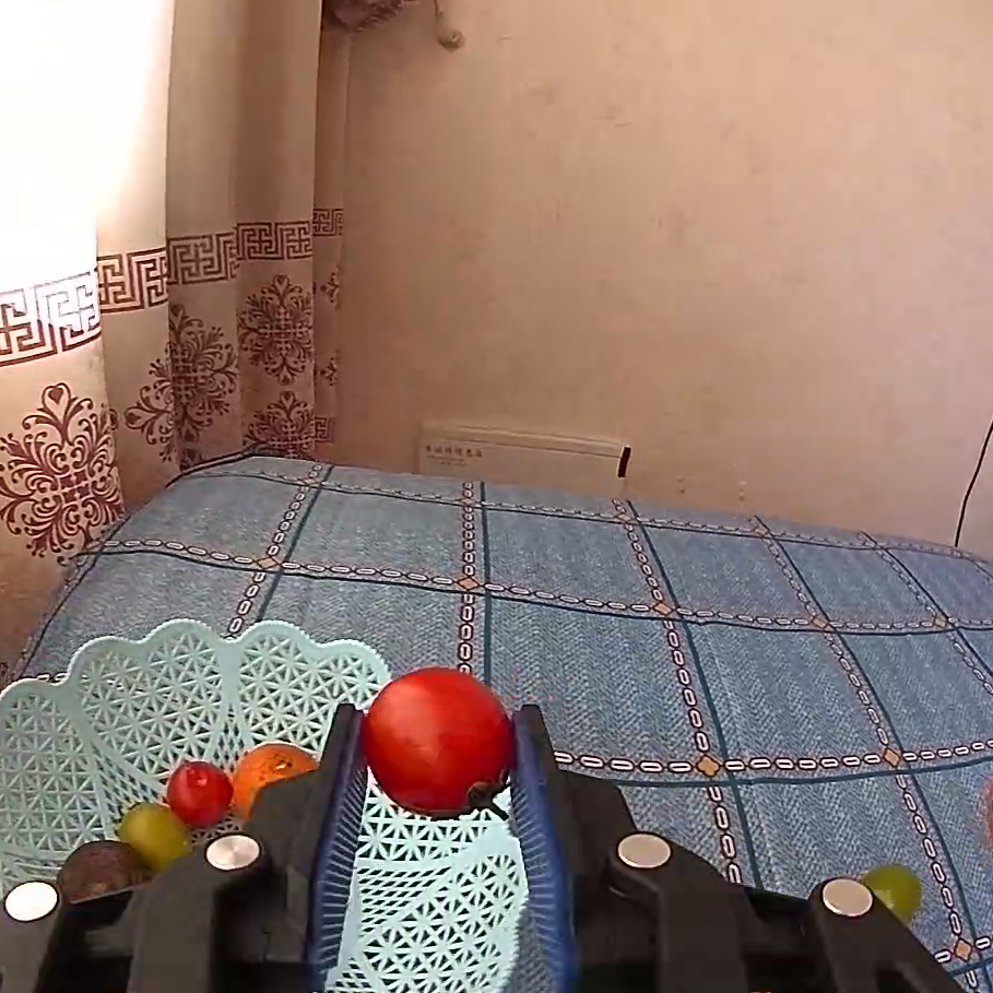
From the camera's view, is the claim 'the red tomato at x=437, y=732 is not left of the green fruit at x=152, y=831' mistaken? no
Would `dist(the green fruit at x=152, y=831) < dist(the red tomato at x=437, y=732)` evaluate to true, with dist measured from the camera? no
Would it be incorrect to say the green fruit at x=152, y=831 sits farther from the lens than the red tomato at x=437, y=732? no
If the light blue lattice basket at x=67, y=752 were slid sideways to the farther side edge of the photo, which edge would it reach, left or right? right
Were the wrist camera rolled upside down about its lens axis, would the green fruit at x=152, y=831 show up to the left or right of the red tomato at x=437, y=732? right
